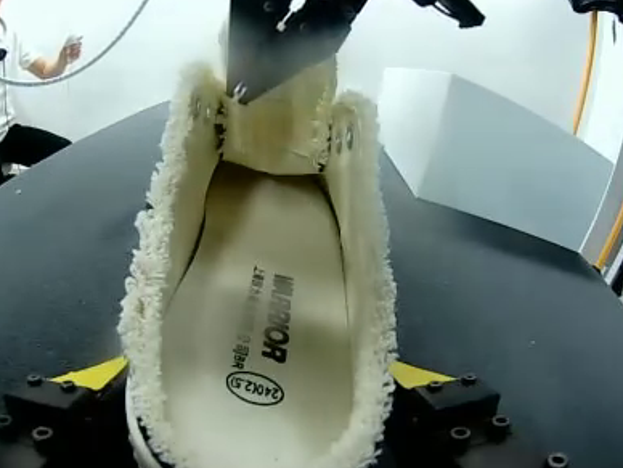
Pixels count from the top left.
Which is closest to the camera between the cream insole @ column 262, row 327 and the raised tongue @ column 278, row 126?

The cream insole, I think.

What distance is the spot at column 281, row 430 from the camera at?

Approximately 7.7 centimetres.

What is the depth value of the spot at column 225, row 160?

16.2 centimetres from the camera.

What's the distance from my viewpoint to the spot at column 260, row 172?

I'd estimate 16.7 centimetres.

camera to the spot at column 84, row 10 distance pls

Roughly 102.7 centimetres.

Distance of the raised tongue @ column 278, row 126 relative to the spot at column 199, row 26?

Just about 139.9 centimetres.

